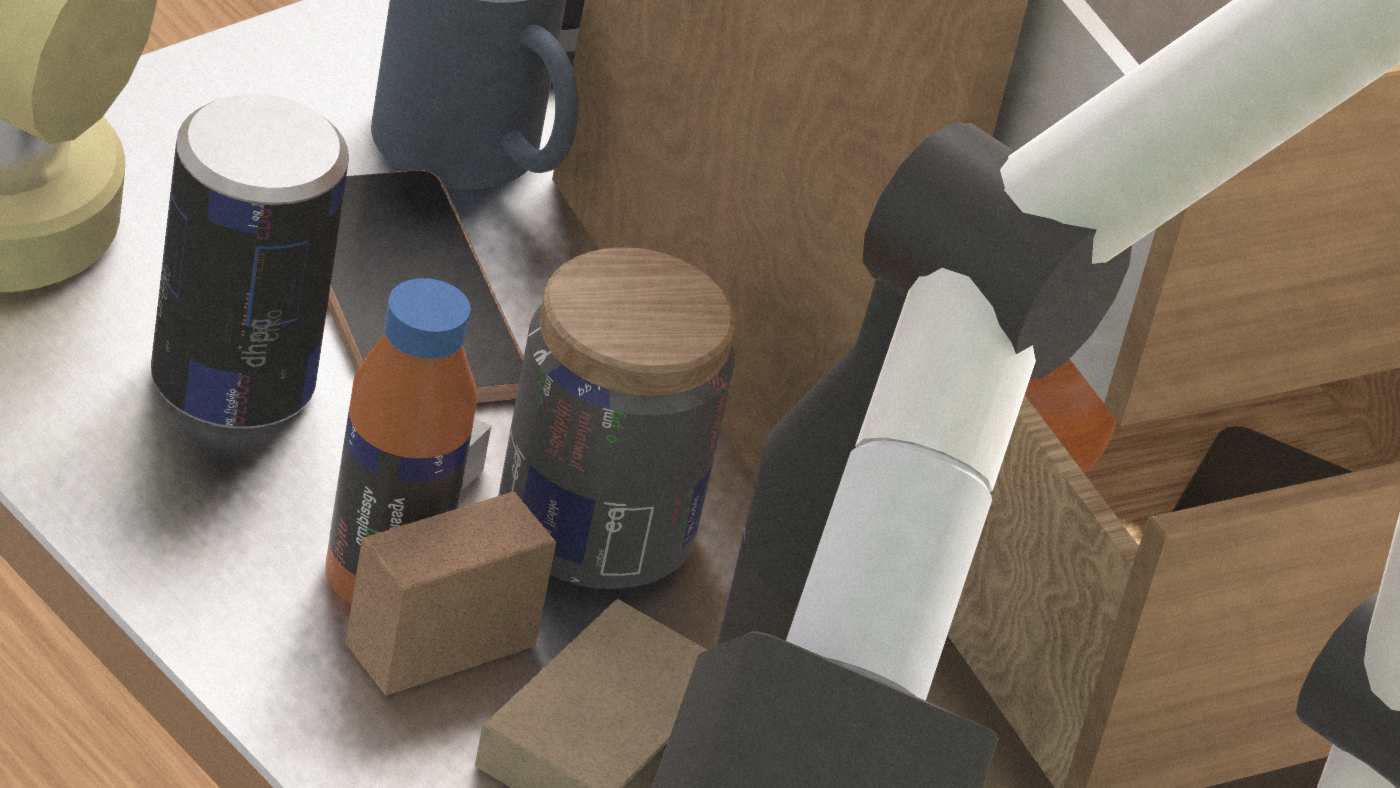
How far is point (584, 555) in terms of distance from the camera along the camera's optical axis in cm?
169.9

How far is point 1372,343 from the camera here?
1.599 m

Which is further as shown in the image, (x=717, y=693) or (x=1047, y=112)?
(x=1047, y=112)

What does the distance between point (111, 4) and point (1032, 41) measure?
0.386 meters

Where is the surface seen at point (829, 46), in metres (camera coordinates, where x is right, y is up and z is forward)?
(0.048, 0.130, 1.663)

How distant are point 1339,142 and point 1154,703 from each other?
8.98 inches

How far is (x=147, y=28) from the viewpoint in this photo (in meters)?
1.779

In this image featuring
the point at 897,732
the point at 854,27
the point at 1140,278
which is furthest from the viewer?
the point at 854,27

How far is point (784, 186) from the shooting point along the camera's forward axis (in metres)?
1.716

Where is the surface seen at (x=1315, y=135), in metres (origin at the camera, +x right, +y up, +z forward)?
(0.209, 0.088, 1.507)

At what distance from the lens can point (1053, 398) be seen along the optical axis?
172.4 centimetres

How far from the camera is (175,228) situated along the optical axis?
1705 mm

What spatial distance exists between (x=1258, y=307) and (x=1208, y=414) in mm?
282

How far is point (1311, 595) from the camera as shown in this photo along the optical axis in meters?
1.615

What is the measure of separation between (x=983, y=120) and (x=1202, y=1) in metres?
0.201

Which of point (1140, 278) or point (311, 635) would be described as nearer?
point (1140, 278)

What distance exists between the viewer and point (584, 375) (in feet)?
5.417
